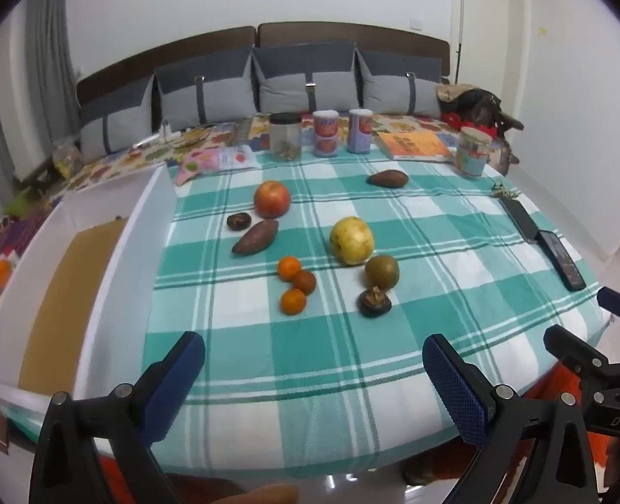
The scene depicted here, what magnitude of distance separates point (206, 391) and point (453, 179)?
0.684m

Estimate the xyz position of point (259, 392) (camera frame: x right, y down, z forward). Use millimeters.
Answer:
(-54, 149, 249)

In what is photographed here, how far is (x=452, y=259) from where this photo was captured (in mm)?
387

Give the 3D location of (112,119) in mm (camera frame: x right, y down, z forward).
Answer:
(-1130, -767, 1047)

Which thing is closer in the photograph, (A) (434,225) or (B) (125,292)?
(B) (125,292)

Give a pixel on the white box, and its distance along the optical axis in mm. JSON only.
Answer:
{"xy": [115, 284], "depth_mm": 244}

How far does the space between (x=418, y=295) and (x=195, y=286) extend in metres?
0.317

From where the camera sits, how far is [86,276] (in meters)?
0.363

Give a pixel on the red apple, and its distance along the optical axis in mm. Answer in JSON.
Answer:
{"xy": [272, 199], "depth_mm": 444}

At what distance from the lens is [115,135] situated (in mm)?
1091

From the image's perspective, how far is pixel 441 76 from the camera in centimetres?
132.6

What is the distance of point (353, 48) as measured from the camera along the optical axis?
1.168 m

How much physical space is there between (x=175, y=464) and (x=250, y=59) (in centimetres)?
159.1

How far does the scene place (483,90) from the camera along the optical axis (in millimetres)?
1086

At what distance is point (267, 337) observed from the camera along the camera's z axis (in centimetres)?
30.0

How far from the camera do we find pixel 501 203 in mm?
511

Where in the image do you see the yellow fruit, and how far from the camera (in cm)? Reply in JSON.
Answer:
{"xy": [352, 240], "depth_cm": 34.8}

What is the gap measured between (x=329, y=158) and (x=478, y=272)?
0.461 metres

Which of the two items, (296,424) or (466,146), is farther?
(466,146)

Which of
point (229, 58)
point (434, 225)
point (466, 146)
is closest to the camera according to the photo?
point (434, 225)
